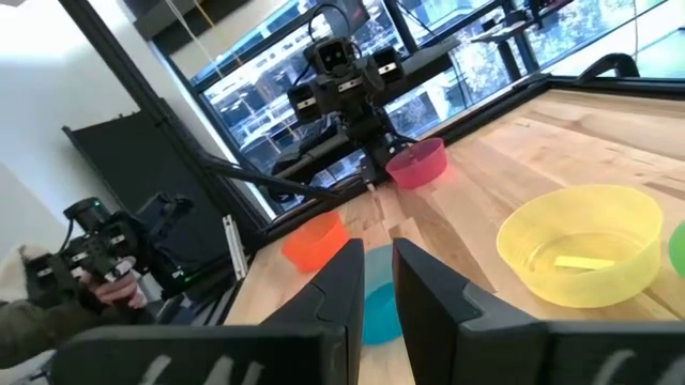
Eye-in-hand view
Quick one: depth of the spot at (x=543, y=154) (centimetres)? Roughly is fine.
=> 51 centimetres
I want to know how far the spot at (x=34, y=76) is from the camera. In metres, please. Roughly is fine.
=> 2.82 metres
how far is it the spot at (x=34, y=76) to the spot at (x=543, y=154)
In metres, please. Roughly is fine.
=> 3.78 metres
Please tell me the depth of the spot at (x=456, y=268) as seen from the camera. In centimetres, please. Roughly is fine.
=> 39 centimetres
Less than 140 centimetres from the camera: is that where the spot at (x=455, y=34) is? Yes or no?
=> No
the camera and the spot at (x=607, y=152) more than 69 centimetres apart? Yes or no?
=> No
